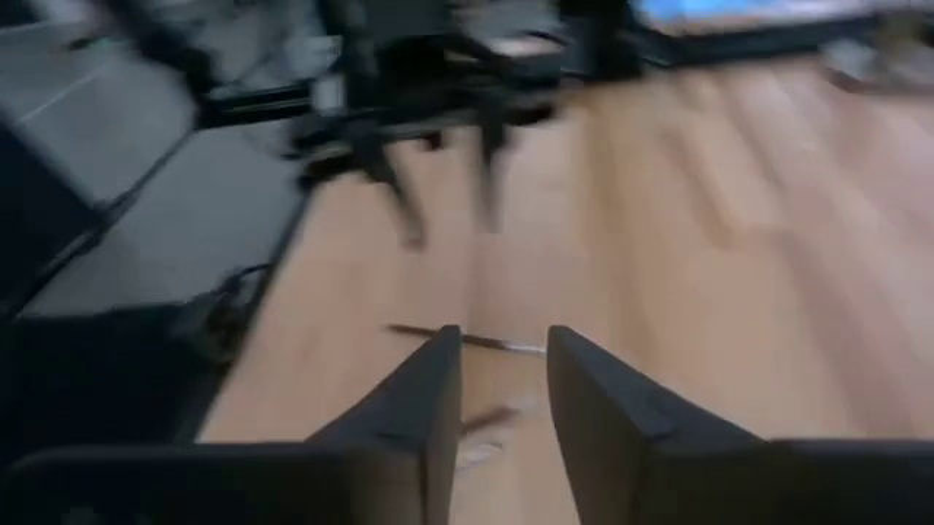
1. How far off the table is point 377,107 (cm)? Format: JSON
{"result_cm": 17.9}
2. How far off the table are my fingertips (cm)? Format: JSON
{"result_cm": 21.4}
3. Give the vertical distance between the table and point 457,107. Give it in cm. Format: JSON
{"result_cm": 16.9}
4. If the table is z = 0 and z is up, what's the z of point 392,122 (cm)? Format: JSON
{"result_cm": 17.0}
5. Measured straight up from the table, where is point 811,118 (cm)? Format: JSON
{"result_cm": 0.0}
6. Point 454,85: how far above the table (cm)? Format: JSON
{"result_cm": 18.1}
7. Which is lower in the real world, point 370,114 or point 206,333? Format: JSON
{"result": "point 206,333"}
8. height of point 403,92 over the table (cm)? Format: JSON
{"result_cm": 18.4}
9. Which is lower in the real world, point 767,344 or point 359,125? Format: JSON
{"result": "point 767,344"}
